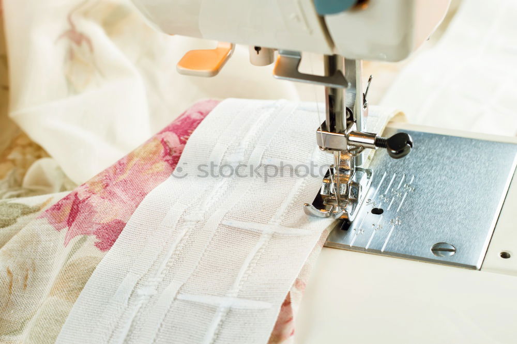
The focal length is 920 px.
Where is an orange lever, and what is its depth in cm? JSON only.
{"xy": [206, 60], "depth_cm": 34.9}
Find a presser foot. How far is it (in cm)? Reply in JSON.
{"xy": [344, 198], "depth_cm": 36.5}
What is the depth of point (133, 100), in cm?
52.7
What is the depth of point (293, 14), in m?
0.307
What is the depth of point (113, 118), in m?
0.515
